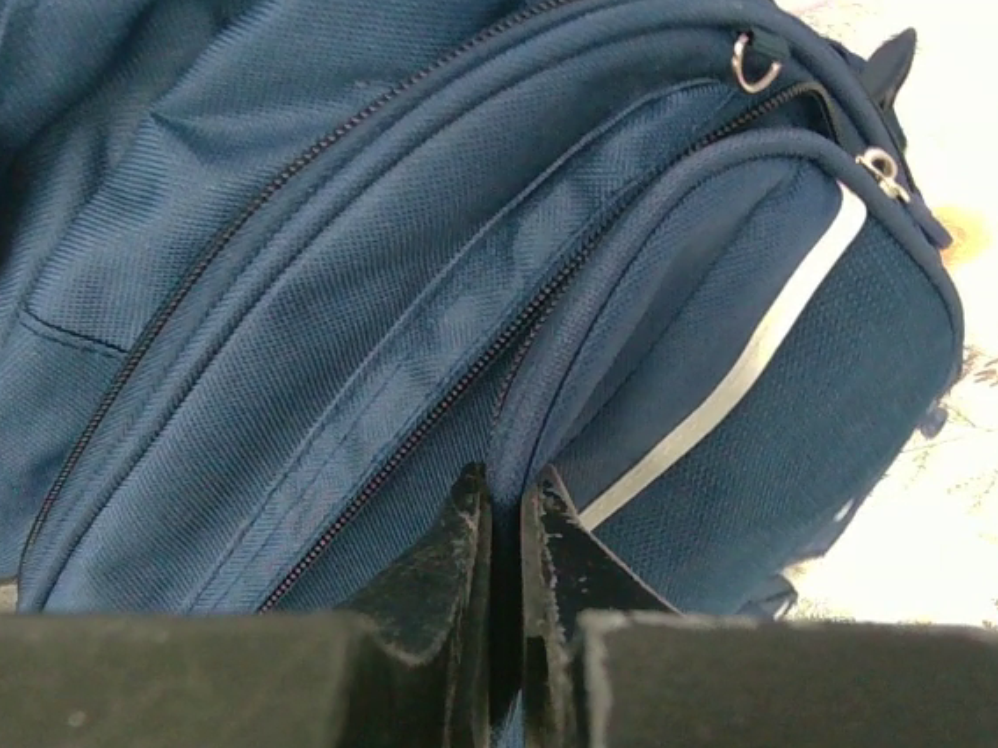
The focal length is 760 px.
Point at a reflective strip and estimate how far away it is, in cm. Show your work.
Pixel: (744, 376)
Endpoints: (614, 513), (863, 202)
Size in the image = √((863 - 614)² + (513 - 202)²) = 398 px
Actual size ≈ 7.7 cm
Distance from the camera = focal length × actual size / size in the image = 760 × 7.7 / 398 = 14.7 cm
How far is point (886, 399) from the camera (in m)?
0.169
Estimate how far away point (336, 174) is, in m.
0.126
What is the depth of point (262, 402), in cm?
13.5
